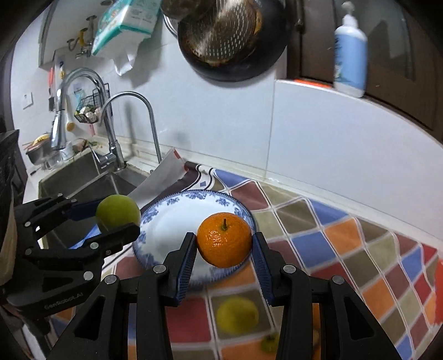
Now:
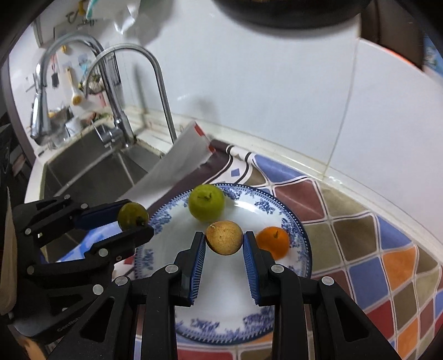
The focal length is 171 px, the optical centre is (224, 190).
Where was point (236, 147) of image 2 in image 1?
[202, 165]
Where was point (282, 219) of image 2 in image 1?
[235, 208]
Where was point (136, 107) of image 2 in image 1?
[125, 138]
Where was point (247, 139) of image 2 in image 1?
[209, 159]
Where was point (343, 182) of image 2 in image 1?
[279, 180]
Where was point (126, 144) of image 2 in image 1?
[118, 168]
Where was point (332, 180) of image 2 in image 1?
[271, 180]
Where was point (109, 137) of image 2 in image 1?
[105, 160]
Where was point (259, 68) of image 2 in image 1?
[215, 109]
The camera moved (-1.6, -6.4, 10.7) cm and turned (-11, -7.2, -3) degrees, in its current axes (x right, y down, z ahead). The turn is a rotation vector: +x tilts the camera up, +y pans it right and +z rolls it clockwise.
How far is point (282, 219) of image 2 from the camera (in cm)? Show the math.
Match in image 1: (235, 208)
Lens distortion: small
With the camera's turn undone = (235, 208) rotated by (11, 7.2, 3) degrees = (257, 176)
Parallax in y = 176 − 219 = -43 px
Pixels from centre = 176 − 190 = -14 px
Depth = (focal length × move down − pixels from centre × move ahead) / parallax = (171 × (-6.4) − (-14) × 10.7) / (-43) = (-1094.4 − (-149.8)) / (-43) = -944.6 / (-43) = 22.0 cm
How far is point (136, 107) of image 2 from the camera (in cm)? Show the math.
Match in image 1: (125, 138)
Lens distortion: too large to triangulate
Depth ≈ 47.4 cm
